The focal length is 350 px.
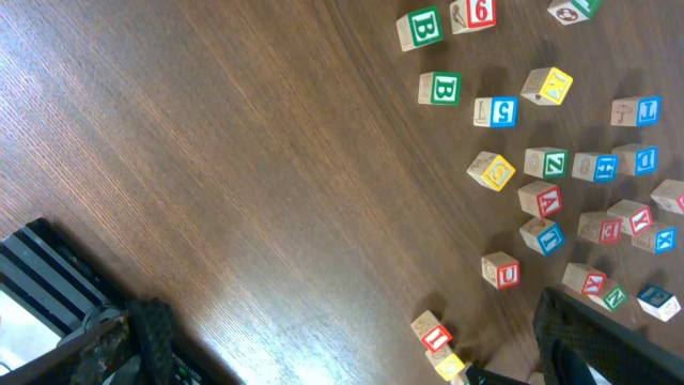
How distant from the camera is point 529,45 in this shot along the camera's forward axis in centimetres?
37.8

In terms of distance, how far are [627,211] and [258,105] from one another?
1.530 feet

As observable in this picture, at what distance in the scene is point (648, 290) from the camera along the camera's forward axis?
0.501m

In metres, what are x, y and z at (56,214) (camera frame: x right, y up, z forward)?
(-0.270, -0.019, 0.322)

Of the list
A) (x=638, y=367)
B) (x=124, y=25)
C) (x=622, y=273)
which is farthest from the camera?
(x=622, y=273)

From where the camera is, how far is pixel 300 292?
0.392 metres

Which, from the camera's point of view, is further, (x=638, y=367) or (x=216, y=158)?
(x=216, y=158)

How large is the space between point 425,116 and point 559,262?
0.279m

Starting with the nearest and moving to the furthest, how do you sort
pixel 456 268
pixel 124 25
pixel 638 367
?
pixel 638 367, pixel 124 25, pixel 456 268

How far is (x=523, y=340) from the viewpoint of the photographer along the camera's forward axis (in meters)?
0.478

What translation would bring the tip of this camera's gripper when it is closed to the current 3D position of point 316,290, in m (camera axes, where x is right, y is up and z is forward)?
(-0.029, -0.076, 0.300)

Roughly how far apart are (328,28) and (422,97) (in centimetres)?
11.6

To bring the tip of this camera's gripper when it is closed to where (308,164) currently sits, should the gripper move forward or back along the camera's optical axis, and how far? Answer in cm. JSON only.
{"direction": "forward", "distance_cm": 26.4}

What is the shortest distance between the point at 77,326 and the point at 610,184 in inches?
24.82

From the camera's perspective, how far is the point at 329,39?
13.18 inches

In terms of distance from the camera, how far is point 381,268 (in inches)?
15.97

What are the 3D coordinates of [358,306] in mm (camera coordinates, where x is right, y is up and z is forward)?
(18, -134, 412)

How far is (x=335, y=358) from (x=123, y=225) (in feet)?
0.920

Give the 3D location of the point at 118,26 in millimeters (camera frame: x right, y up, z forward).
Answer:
(-195, 145, 297)

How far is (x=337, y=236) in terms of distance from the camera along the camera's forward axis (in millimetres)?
385

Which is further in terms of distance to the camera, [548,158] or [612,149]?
[612,149]

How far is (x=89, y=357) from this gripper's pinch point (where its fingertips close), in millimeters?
56

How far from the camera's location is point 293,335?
40.4 cm

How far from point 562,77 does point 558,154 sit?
82mm

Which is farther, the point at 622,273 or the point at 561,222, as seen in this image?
the point at 622,273

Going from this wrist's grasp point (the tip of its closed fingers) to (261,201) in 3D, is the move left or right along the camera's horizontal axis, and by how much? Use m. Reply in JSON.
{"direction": "left", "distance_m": 0.083}

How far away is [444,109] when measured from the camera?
37.5 cm
